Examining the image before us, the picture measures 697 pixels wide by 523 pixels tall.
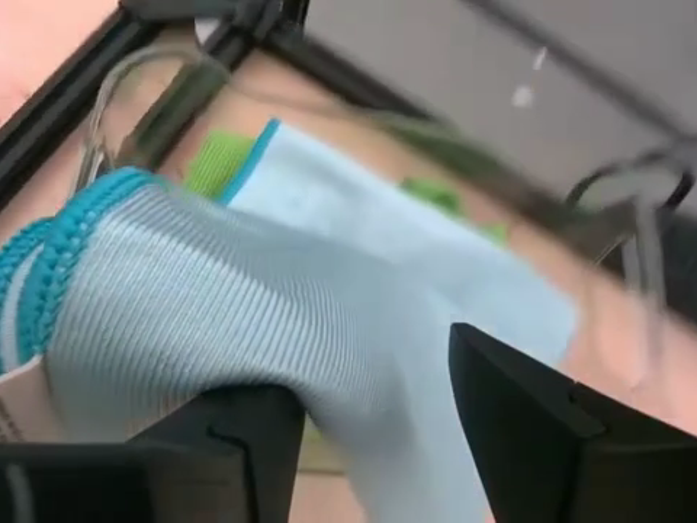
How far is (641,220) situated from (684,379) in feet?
0.400

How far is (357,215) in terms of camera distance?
222mm

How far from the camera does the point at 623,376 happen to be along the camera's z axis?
334 mm

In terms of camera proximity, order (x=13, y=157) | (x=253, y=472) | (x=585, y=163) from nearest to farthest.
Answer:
(x=253, y=472), (x=13, y=157), (x=585, y=163)

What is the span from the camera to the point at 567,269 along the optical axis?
0.343m

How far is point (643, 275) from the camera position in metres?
0.340

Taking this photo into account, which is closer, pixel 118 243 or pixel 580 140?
pixel 118 243

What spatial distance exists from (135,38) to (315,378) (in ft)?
0.990

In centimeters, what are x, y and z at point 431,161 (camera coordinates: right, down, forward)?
(5.9, -7.0, 33.5)

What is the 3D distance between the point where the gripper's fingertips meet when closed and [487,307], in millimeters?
128

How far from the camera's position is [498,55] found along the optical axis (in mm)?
401

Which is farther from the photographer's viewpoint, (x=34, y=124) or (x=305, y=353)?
(x=34, y=124)

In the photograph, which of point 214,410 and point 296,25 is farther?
point 296,25

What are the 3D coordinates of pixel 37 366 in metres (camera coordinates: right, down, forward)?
(-0.049, 0.016, 0.072)

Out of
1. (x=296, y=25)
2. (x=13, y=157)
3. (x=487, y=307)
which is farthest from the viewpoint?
(x=296, y=25)

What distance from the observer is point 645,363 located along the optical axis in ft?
1.118

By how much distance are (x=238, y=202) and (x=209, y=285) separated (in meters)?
0.138

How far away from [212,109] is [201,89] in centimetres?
1.5

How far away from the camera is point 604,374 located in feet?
1.087

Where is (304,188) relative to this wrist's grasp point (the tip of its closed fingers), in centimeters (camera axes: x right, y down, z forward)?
(-2.8, -5.4, 10.9)

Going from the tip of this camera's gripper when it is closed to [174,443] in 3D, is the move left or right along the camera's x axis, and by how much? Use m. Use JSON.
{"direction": "left", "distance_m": 0.029}

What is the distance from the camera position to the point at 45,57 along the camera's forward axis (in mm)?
287

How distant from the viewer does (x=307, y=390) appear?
0.077 m

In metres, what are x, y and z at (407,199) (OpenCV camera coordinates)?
(0.028, -0.030, 0.230)

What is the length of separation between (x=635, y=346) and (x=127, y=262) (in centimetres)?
36.6

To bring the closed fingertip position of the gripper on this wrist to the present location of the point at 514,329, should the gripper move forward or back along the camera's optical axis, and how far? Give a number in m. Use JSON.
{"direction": "forward", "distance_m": 0.114}
